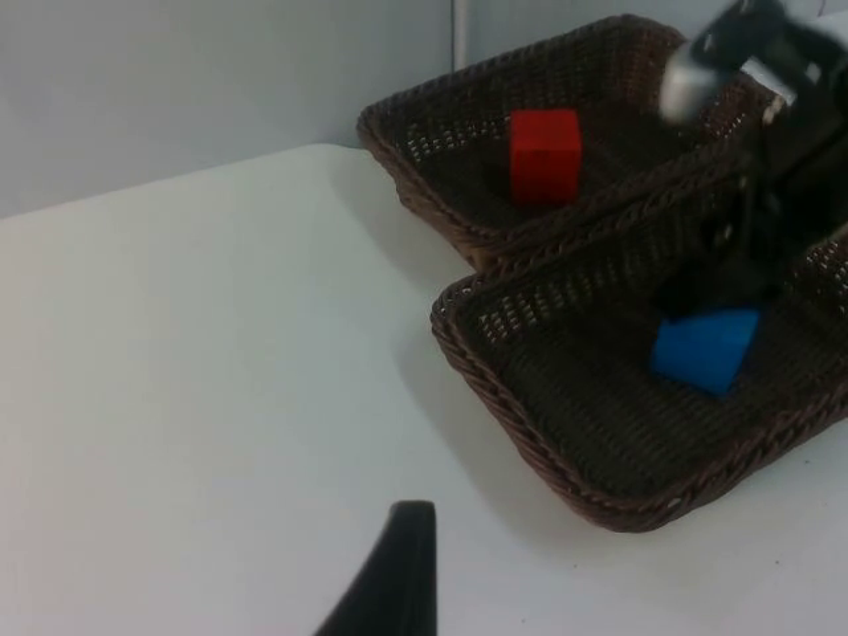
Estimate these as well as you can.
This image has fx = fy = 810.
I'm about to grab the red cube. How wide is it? Approximately 5.0 cm
